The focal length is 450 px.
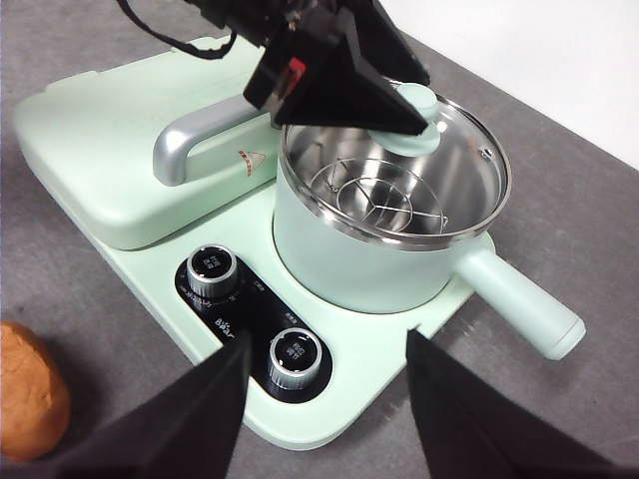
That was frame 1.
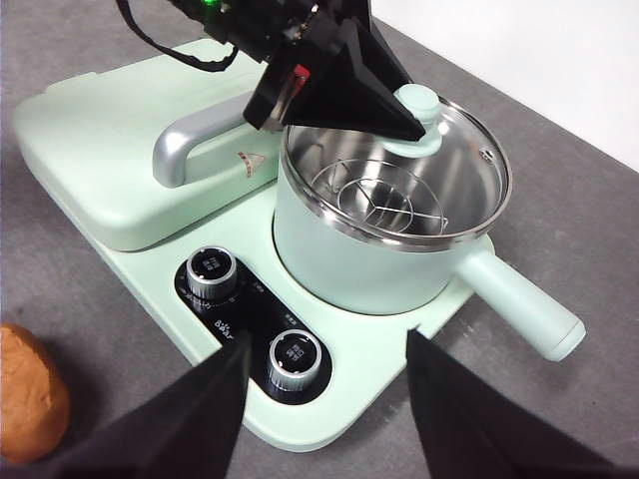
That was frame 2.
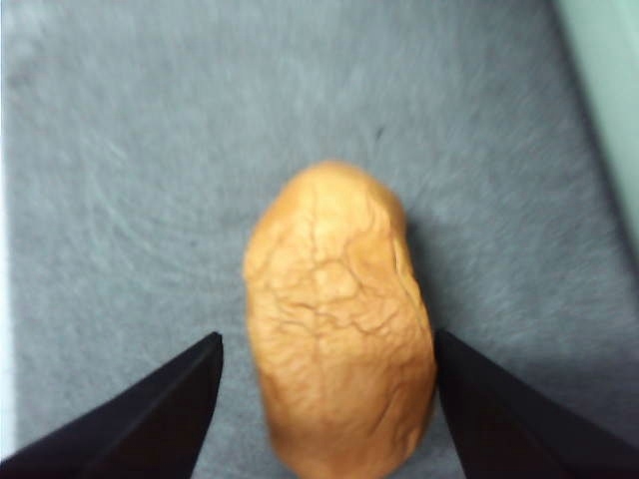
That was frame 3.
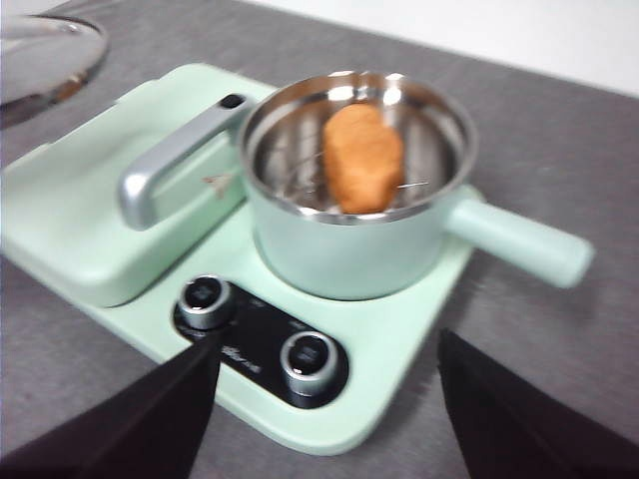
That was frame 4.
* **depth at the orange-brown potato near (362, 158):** 294 millimeters
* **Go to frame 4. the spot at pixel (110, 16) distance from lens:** 784 millimeters
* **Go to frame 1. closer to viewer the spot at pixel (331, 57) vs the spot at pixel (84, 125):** the spot at pixel (331, 57)
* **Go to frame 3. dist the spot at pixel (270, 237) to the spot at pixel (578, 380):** 113 millimeters
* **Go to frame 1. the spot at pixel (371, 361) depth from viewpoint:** 305 millimeters
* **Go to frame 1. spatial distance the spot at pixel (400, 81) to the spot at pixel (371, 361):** 196 millimeters
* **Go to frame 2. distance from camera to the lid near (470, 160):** 330 millimeters
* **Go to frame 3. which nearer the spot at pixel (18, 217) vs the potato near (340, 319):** the potato near (340, 319)
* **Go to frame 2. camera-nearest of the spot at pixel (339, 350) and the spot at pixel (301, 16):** the spot at pixel (301, 16)
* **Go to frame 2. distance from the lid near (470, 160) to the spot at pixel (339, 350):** 166 millimeters
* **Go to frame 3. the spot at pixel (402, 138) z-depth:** 167 millimeters
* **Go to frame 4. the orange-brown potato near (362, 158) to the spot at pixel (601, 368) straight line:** 238 millimeters
